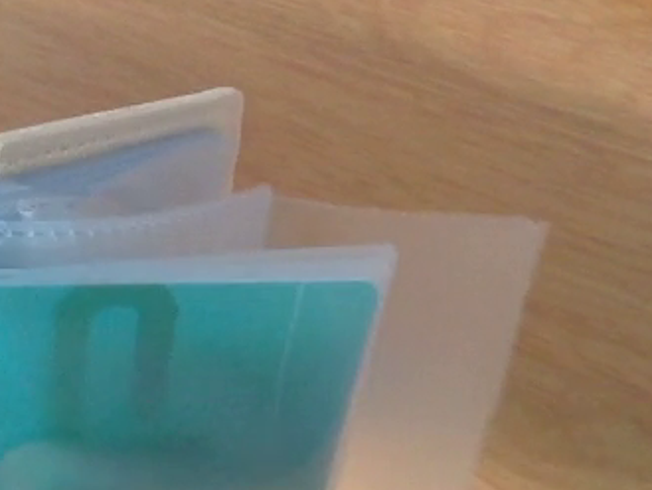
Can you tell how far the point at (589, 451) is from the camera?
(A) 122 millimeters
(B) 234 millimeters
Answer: (B) 234 millimeters
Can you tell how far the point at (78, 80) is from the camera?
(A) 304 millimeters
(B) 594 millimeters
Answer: (A) 304 millimeters
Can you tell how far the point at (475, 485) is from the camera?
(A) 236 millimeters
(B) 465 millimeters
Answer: (A) 236 millimeters
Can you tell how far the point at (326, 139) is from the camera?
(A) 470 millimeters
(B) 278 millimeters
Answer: (B) 278 millimeters
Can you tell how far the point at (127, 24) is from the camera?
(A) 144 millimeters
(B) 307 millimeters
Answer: (B) 307 millimeters
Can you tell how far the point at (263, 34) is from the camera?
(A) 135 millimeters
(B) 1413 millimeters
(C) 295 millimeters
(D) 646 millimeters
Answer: (C) 295 millimeters
